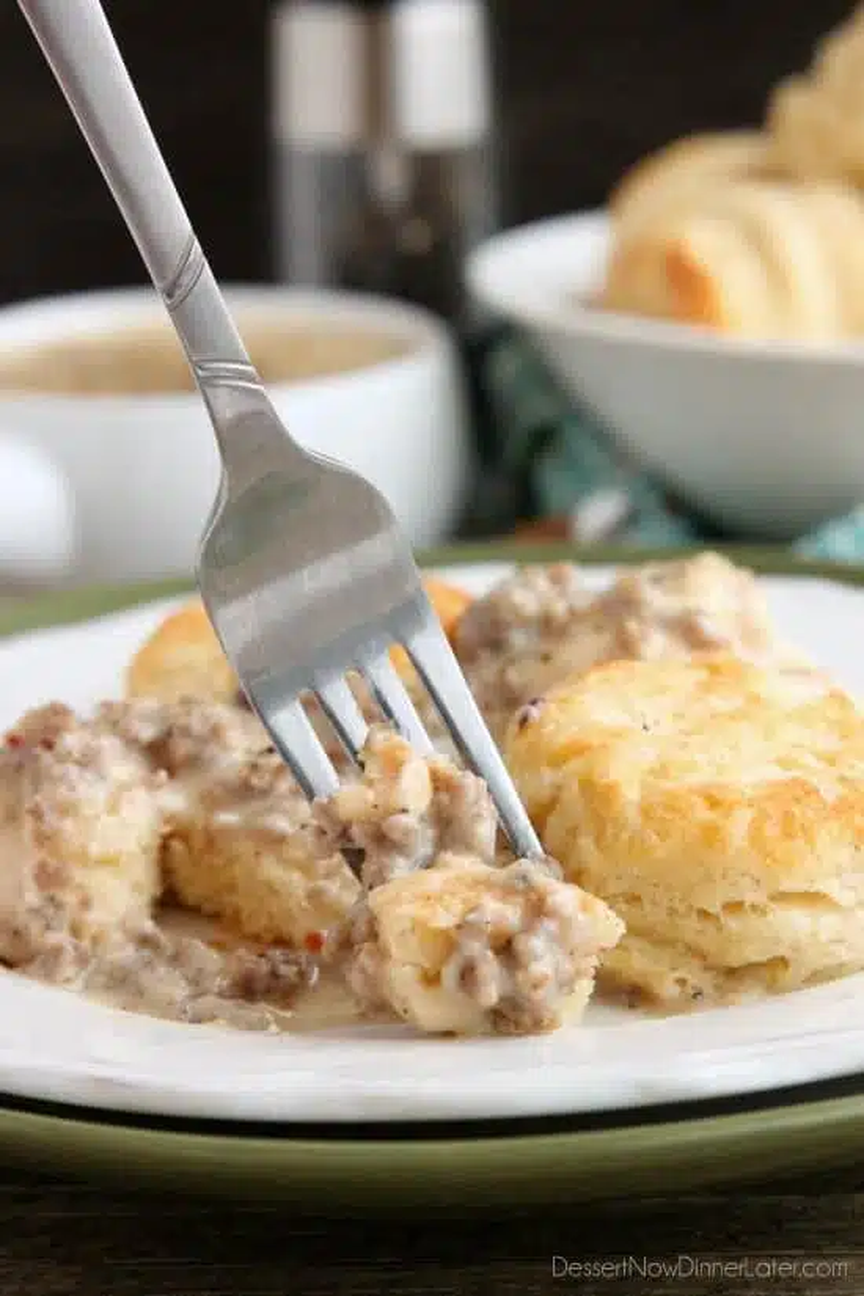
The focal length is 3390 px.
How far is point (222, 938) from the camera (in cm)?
40.4
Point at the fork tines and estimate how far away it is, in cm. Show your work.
Position in the image: (404, 723)
Edge pixels: (288, 704), (498, 754)
Size in the image = √((498 - 288)² + (754 - 704)²) = 216 px
True size ≈ 2.5 cm
Distance from the camera = focal length × true size / size in the image = 3390 × 2.5 / 216 = 39.2 cm
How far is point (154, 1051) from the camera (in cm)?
35.8
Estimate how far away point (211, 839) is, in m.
0.403
